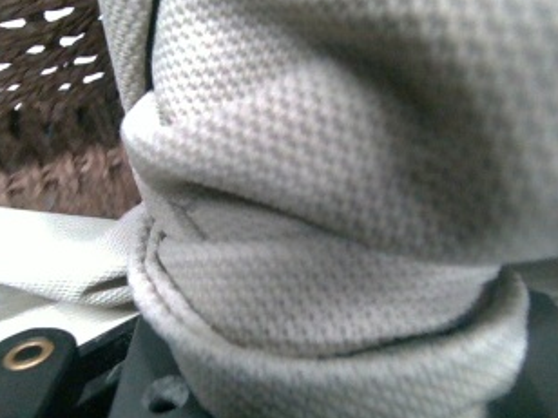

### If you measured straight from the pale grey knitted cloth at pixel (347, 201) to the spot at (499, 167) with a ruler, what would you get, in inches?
0.8

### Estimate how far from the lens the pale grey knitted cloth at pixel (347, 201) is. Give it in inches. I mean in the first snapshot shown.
2.2

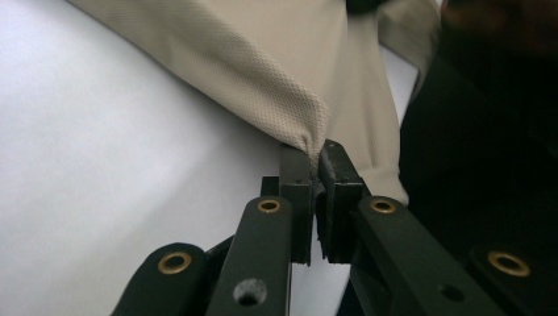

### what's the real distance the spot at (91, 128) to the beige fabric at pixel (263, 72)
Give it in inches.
3.0

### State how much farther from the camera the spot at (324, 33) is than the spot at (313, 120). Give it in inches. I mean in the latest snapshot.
2.7

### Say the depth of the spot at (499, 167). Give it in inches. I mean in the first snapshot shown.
2.0

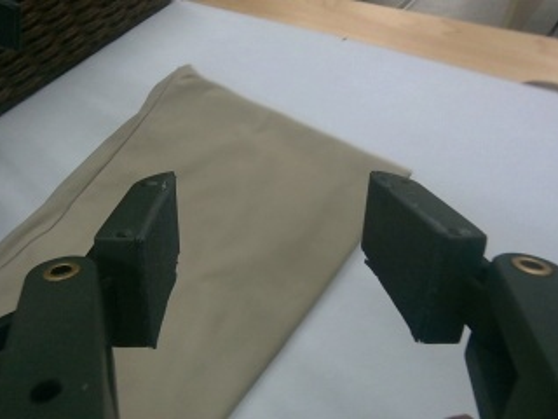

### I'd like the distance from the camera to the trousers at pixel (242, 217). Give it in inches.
8.8

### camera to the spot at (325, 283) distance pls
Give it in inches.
7.6

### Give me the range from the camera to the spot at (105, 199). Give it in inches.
9.4

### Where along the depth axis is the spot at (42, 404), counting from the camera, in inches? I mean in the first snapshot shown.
2.4

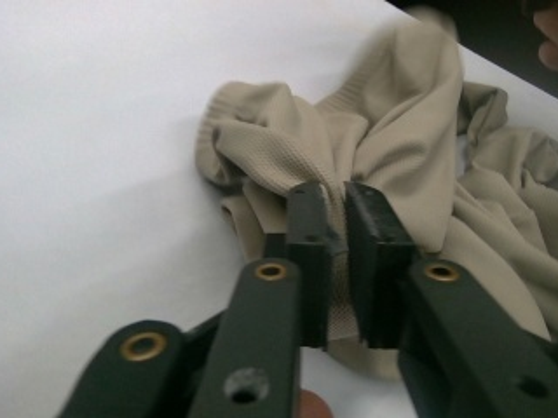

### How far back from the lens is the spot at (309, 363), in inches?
6.0

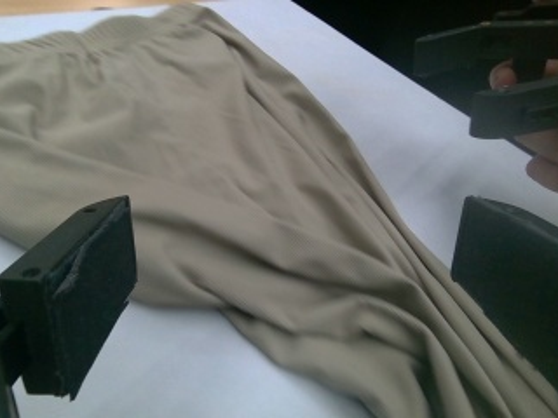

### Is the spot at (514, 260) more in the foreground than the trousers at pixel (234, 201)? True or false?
true

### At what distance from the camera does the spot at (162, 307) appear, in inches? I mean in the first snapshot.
2.6

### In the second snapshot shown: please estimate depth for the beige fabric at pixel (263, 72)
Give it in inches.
4.2

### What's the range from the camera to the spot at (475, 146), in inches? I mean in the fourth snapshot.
11.4

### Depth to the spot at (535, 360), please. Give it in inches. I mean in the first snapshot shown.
2.5

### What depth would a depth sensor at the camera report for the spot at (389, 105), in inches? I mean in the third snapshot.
10.7

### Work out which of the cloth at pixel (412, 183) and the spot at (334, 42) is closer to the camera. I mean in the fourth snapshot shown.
cloth at pixel (412, 183)

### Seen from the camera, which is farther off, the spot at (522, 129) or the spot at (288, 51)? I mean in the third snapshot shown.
spot at (288, 51)

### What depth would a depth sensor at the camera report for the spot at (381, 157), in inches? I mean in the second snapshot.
6.5

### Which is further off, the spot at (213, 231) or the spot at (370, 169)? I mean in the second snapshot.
spot at (370, 169)

